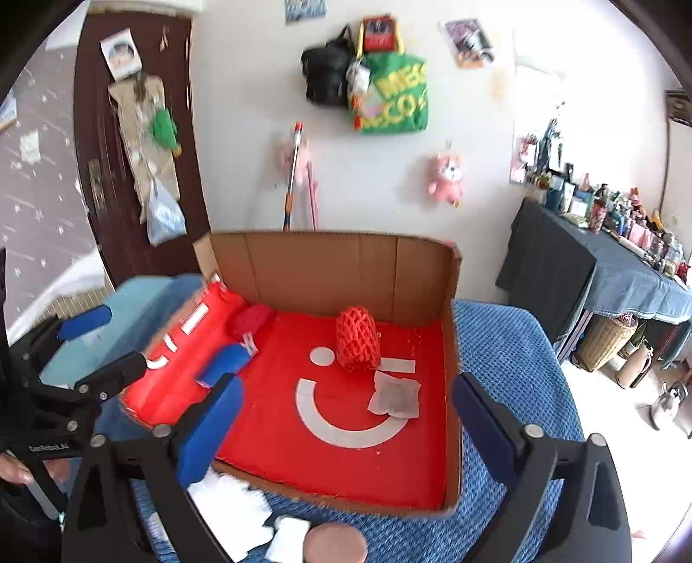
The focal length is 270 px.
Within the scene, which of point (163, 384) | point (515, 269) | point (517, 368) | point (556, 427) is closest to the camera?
point (556, 427)

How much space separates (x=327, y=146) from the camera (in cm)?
113.1

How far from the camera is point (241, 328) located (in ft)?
1.168

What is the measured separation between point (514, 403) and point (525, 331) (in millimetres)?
151

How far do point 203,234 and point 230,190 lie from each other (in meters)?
0.339

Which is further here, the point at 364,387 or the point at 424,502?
the point at 364,387

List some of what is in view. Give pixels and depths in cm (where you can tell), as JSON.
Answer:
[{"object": "red knitted ball", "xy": [253, 320], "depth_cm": 36.8}, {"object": "door", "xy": [129, 173]}, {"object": "white plastic bag", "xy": [225, 497], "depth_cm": 13.6}, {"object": "blue roll", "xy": [227, 364], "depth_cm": 31.3}, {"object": "red foam net sleeve", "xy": [356, 340]}, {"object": "brownish round lid", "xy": [335, 548]}]

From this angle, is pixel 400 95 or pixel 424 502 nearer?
pixel 424 502

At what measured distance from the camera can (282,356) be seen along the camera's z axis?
34.0cm

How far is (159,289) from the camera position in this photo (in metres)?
0.509

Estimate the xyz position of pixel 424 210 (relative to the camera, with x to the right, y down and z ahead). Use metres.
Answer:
(0.389, -0.452, 1.236)

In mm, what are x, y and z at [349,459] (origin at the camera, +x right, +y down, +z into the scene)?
(2, 157, 229)

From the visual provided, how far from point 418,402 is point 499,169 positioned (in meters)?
1.245

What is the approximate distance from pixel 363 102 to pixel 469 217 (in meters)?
0.757

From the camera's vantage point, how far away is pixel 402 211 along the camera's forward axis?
1262mm

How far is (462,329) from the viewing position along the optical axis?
0.374 metres

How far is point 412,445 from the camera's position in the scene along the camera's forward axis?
235 mm

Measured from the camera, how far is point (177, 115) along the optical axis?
978mm
